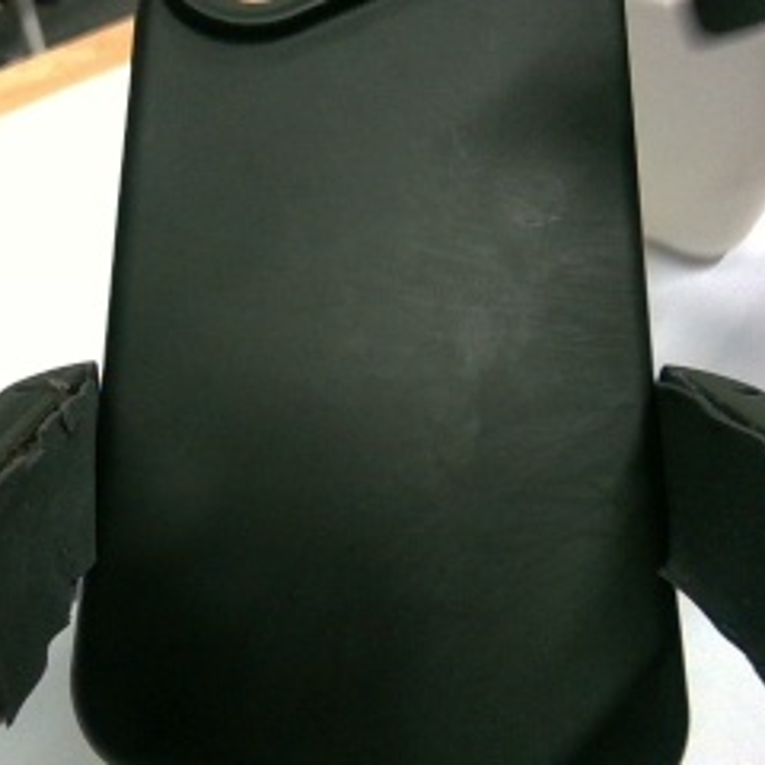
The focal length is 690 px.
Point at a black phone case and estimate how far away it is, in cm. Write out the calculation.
Position in the image: (377, 594)
Endpoints: (106, 382), (648, 382)
Apparent size = 648 - 106 = 542 px
Physical size ≈ 6.7 cm
Distance from the camera = focal length * physical size / apparent size = 690 * 6.7 / 542 = 8.5 cm
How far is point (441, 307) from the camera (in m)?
0.09
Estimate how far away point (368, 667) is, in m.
0.08
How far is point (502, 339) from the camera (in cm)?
8.8
